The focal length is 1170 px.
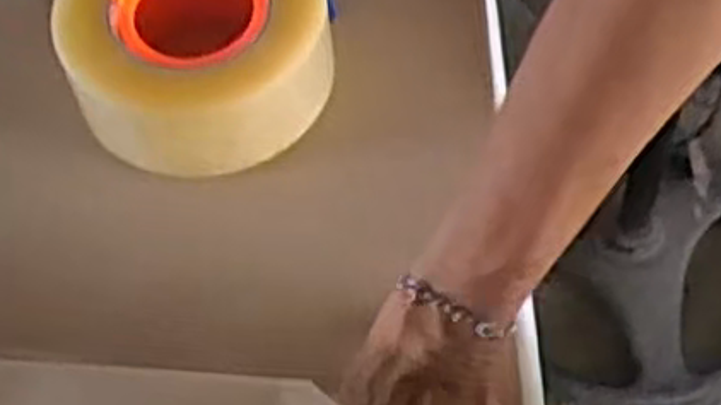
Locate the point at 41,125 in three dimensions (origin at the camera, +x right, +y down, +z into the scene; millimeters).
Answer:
(-161, -38, 599)

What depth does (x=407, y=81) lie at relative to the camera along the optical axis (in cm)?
60.4

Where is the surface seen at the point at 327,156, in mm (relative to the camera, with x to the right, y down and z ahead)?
(-16, -23, 586)

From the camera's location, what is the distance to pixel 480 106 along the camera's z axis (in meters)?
0.60

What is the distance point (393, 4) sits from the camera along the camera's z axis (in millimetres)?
630

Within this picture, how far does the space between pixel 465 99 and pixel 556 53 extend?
0.589ft

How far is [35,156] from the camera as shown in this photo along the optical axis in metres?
0.60

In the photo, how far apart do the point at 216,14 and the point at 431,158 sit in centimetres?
14.2

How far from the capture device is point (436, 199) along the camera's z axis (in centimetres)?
58.0

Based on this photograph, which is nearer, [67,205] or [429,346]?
[429,346]

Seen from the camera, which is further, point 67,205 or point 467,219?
point 67,205

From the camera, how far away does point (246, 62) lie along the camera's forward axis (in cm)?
56.0

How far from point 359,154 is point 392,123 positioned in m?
0.02

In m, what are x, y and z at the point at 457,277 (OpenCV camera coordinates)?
(0.038, 0.030, 0.460)

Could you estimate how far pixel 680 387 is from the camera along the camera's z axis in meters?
1.44

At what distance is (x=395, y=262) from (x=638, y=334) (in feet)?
3.16

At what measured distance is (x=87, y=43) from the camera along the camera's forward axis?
21.90 inches

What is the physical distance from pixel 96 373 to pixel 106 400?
14 mm

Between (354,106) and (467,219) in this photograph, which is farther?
(354,106)

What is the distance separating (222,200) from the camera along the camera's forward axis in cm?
58.0

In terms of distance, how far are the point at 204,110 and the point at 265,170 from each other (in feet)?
0.17
